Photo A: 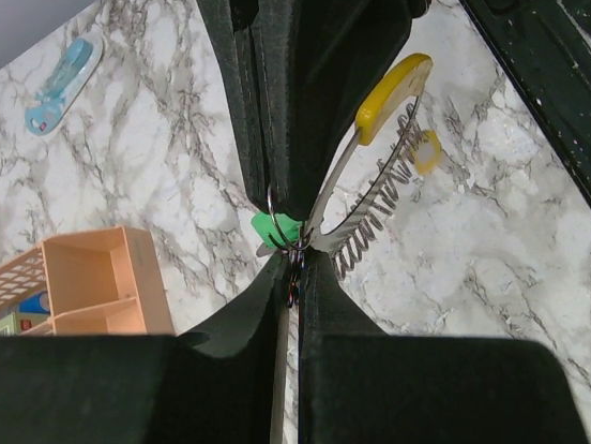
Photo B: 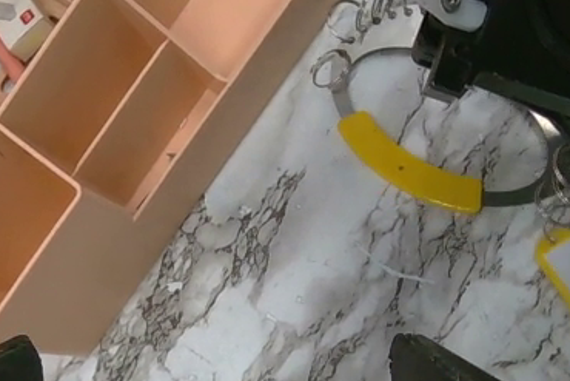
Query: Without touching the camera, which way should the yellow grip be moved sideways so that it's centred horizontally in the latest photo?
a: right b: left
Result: b
